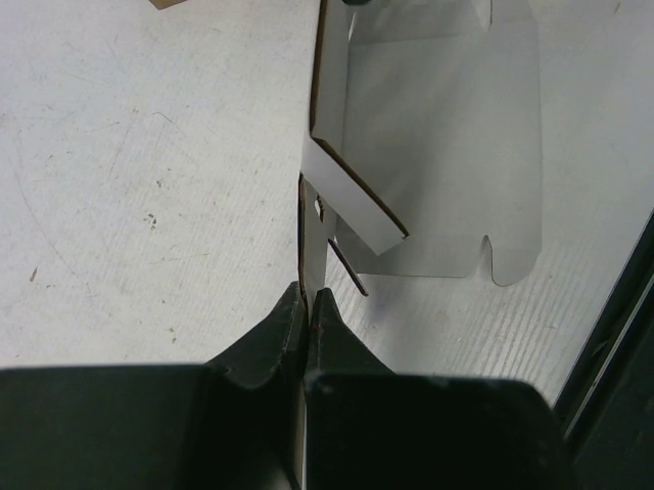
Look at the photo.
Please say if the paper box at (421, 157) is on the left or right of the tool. right
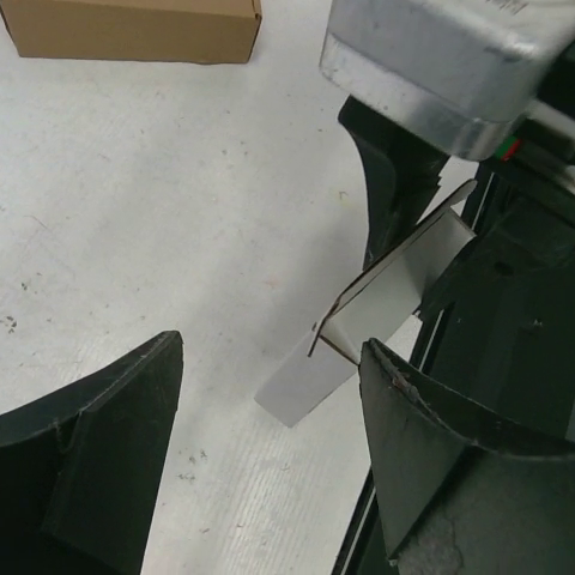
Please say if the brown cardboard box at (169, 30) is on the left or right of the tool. left
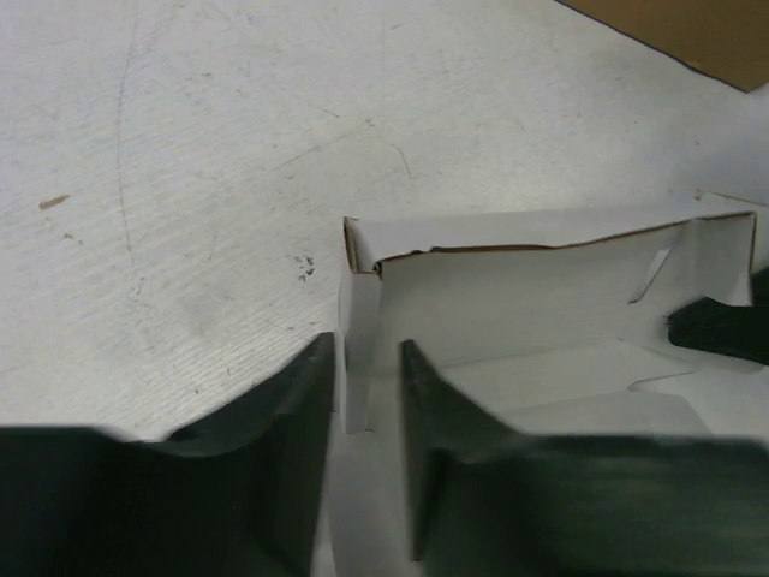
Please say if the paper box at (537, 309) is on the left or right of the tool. right
